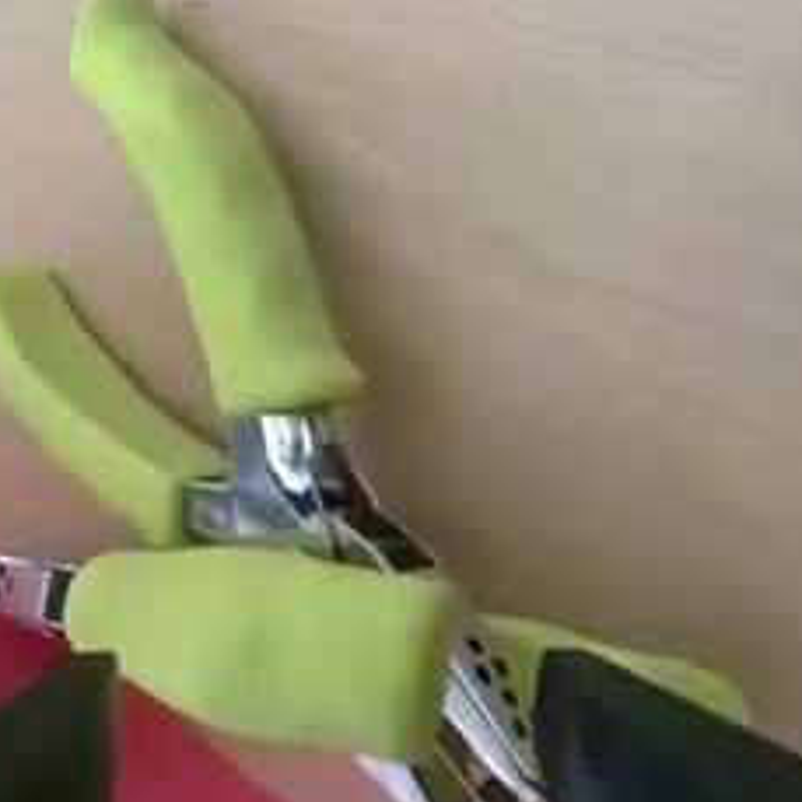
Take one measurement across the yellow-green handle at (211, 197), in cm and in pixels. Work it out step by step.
True span: about 1.7 cm
Opposite edges: (163, 219), (275, 169)
Apparent span = sqrt((275 - 163)^2 + (219 - 169)^2) = 123 px
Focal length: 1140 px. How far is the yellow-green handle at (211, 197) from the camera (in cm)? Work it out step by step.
Depth = focal length * true span / apparent span = 1140 * 1.7 / 123 = 15.8 cm
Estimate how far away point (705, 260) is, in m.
0.138
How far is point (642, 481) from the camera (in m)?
0.148
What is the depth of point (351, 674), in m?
0.126
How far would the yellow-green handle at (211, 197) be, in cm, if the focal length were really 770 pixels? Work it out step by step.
Depth = focal length * true span / apparent span = 770 * 1.7 / 123 = 10.6 cm
